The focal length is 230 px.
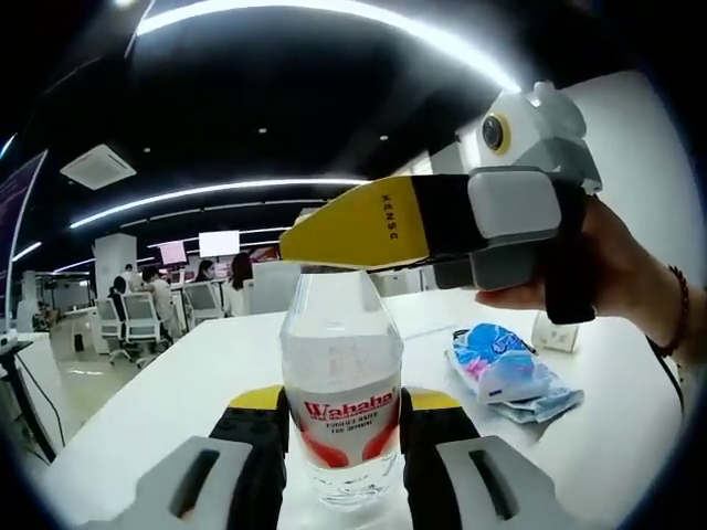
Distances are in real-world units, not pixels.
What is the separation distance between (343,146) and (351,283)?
3641 mm

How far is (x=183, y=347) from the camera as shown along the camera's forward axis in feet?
1.71

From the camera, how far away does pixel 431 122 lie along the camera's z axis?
2540 mm

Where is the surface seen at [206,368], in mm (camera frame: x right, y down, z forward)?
(-290, 178, 389)

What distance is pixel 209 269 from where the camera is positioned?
7.457 ft

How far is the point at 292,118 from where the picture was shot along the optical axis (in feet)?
7.40

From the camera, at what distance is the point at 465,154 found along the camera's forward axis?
8.361 ft

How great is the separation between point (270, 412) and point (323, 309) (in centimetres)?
4.8

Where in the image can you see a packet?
[510, 375]

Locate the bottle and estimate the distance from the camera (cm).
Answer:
(340, 387), 8.0 cm

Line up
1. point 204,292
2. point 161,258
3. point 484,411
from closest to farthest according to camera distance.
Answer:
point 484,411
point 204,292
point 161,258

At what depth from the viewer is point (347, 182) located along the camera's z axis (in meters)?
4.42

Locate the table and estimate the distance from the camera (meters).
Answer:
[166, 398], 0.250 meters

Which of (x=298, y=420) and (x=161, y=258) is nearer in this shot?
(x=298, y=420)

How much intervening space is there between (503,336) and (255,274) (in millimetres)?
1307

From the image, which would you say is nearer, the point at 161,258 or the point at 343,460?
the point at 343,460

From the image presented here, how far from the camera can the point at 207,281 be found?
6.904 ft

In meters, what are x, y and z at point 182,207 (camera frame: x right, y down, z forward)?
(-3.431, -1.528, 3.792)

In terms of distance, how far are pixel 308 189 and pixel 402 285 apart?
2.89m

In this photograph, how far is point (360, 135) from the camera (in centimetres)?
285.6
